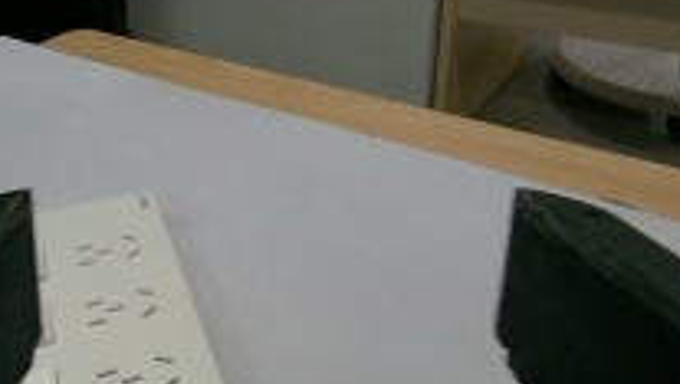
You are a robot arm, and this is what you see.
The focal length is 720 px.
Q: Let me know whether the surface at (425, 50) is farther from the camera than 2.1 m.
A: No
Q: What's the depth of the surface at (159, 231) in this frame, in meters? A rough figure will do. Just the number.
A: 0.4
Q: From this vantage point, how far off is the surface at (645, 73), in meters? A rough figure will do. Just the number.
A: 1.8
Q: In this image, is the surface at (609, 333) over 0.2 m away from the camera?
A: No
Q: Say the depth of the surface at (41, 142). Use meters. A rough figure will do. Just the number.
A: 0.5
